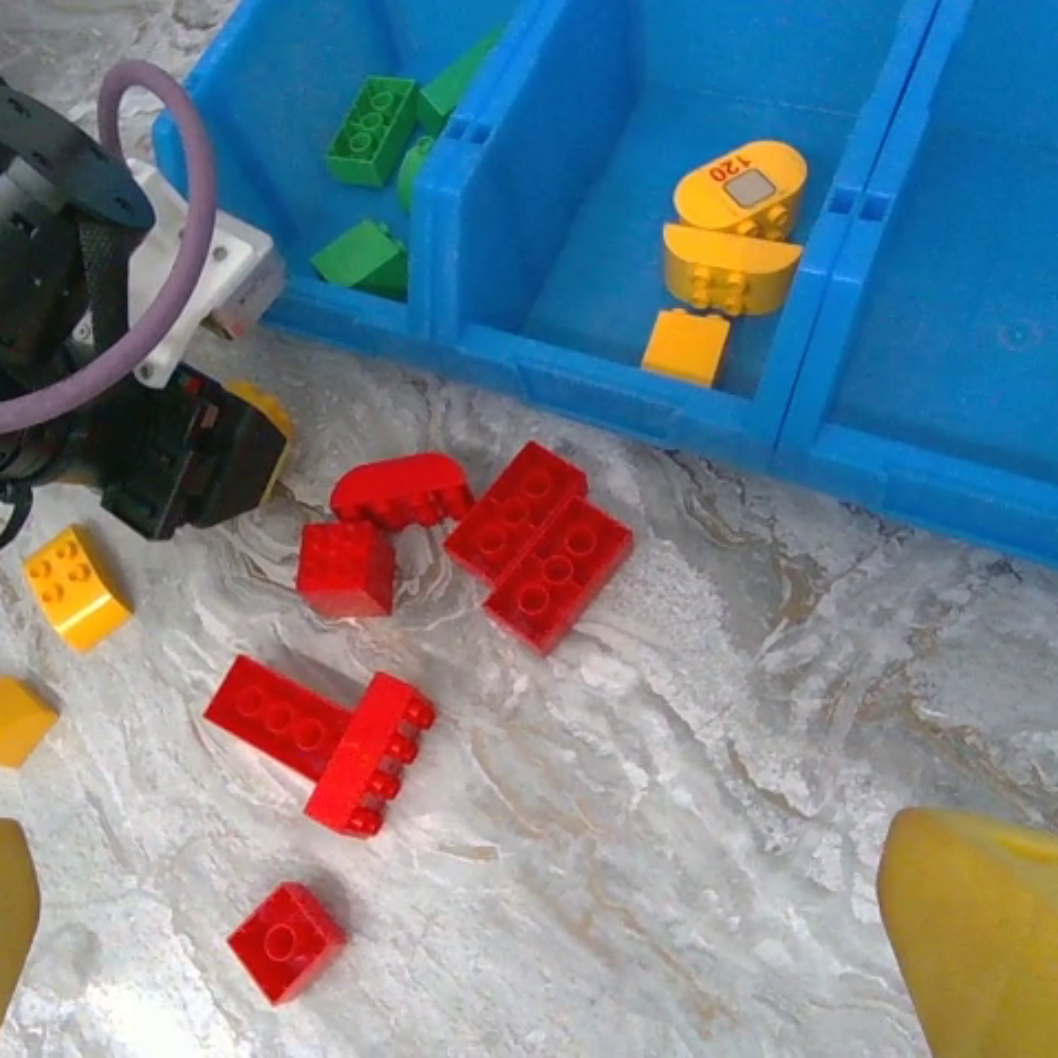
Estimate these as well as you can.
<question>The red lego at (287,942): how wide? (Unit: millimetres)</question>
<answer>37 millimetres</answer>
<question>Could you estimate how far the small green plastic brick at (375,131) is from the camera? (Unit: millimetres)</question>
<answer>487 millimetres</answer>
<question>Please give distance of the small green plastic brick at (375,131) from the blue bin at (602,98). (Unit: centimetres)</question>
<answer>13.1 centimetres</answer>
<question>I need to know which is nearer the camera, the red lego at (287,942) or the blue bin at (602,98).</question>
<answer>the red lego</answer>
